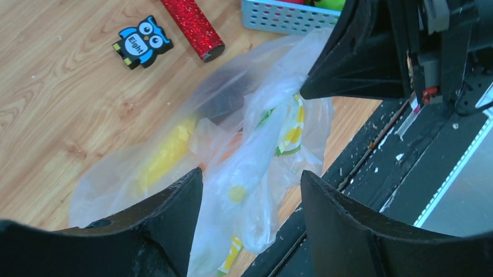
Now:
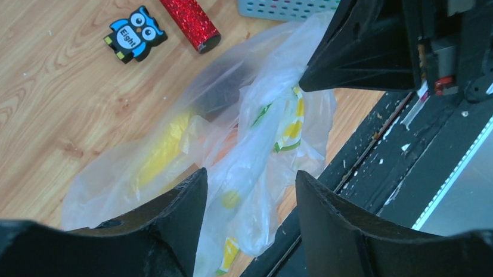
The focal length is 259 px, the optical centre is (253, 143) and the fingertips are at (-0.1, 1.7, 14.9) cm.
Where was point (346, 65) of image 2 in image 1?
[343, 75]
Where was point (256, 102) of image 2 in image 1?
[260, 107]
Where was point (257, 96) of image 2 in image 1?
[261, 102]
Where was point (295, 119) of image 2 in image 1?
[296, 125]
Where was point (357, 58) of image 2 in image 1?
[353, 68]
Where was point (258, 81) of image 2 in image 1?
[262, 88]
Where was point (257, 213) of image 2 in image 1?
[259, 212]
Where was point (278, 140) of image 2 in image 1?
[280, 144]
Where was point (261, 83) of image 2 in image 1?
[266, 90]
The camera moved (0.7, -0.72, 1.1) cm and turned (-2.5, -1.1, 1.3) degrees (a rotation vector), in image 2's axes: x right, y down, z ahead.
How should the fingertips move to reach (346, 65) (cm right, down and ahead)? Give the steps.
In image 1: (343, 75)
Lens distortion: small
Corrected for the turn = (343, 75) rotated by (2.5, 1.1, -1.3) degrees = (348, 60)
Parallax in y = 60 − 65 = -5 px, too small to triangulate
Depth ≈ 16.5 cm
Right of the camera = (x − centre x) × depth / focal length = (346 − 253) × 16.5 / 259 = 5.9 cm
Down from the camera = (y − centre y) × depth / focal length = (65 − 143) × 16.5 / 259 = -5.0 cm
From the fingertips = (right, down, depth) − fingertips = (5.9, -5.0, 16.5) − (-0.1, 1.7, 14.9) = (6.0, -6.7, 1.6) cm
Between the fingers? no
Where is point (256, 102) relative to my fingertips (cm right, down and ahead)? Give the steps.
In image 1: (260, 107)
Lens distortion: small
Corrected for the turn = (260, 107) rotated by (2.5, 1.1, -1.3) degrees = (264, 95)
Parallax in x = 264 − 256 = 8 px, too small to triangulate
Depth ≈ 18.5 cm
Right of the camera = (x − centre x) × depth / focal length = (256 − 253) × 18.5 / 259 = 0.2 cm
Down from the camera = (y − centre y) × depth / focal length = (102 − 143) × 18.5 / 259 = -2.9 cm
From the fingertips = (right, down, depth) − fingertips = (0.2, -2.9, 18.5) − (-0.1, 1.7, 14.9) = (0.3, -4.6, 3.6) cm
Between the fingers? no
